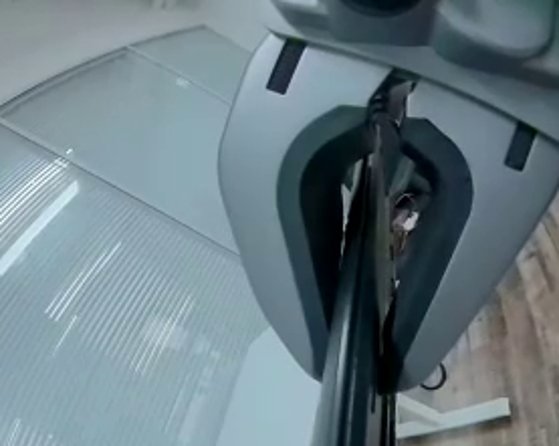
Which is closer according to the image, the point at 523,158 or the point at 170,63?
the point at 523,158

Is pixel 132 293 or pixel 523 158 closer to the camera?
pixel 523 158

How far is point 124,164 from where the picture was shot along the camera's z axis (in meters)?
1.286

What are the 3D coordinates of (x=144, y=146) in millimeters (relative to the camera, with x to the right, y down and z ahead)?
(-601, -359, 1401)

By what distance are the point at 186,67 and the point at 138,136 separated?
81.0 centimetres

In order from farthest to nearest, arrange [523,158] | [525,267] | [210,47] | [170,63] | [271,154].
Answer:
[210,47] → [170,63] → [525,267] → [271,154] → [523,158]

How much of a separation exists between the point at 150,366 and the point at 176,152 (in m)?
0.972

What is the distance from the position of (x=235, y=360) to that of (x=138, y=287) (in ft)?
1.350

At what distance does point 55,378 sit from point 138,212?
64.8 centimetres

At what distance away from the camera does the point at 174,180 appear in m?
1.355

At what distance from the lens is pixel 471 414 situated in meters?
0.727

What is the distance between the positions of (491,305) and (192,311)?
116.0 cm

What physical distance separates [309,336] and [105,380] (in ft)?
3.080

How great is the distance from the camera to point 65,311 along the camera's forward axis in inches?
33.26

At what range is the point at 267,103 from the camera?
0.089 metres

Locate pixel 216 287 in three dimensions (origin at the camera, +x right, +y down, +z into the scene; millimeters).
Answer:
(-237, 233, 1132)

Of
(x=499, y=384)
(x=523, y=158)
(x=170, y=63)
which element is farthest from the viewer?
(x=170, y=63)

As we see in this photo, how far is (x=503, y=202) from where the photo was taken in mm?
70

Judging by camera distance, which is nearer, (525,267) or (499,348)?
(499,348)

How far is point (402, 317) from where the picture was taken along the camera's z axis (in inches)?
3.54

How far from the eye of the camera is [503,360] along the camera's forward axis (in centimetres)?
80.8

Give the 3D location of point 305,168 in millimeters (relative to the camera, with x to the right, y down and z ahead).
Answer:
(7, -16, 90)

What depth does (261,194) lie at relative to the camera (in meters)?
0.095
